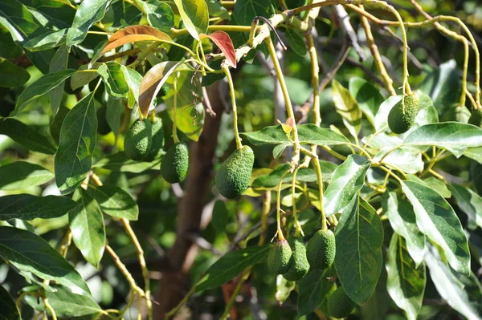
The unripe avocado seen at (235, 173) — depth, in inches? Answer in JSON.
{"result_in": 50.4}
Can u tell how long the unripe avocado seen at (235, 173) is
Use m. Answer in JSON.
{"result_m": 0.072}
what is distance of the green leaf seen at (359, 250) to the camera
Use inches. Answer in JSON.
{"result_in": 57.4}
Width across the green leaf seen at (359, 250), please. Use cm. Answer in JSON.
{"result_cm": 6.5}
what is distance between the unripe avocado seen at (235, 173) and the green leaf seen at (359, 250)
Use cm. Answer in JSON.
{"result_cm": 27.9}
